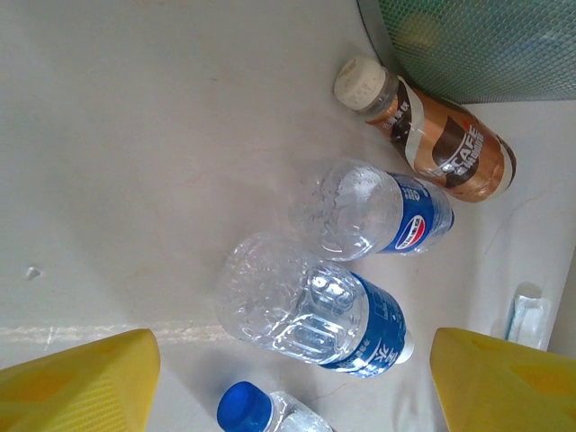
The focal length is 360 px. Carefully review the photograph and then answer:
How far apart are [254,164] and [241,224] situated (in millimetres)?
38

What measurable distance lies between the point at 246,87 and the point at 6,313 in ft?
0.535

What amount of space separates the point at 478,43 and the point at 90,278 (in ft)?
0.817

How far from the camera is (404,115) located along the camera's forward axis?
0.769 feet

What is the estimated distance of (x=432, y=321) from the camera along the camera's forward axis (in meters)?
0.368

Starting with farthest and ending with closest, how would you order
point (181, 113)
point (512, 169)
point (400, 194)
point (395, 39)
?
point (512, 169), point (395, 39), point (400, 194), point (181, 113)

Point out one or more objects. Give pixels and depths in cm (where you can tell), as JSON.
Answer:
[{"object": "brown-labelled bottle", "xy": [438, 145], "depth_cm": 24.6}, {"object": "Pepsi-labelled bottle", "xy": [382, 213], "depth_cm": 20.4}, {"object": "blue-labelled clear bottle", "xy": [310, 310]}]

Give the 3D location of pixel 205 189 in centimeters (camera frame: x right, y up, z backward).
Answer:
(-4.7, 1.5, -20.1)

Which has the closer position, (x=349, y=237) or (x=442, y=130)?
(x=349, y=237)

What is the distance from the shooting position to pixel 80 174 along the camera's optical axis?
0.164m

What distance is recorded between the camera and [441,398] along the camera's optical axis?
0.089 meters

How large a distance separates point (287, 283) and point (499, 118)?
0.333 metres

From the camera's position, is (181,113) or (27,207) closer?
(27,207)

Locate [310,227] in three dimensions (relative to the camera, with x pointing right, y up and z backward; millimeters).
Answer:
(14, -7, -225)

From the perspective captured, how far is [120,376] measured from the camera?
0.076 m

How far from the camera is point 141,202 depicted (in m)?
0.182

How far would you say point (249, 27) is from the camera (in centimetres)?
20.0

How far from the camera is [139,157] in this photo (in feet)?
0.584
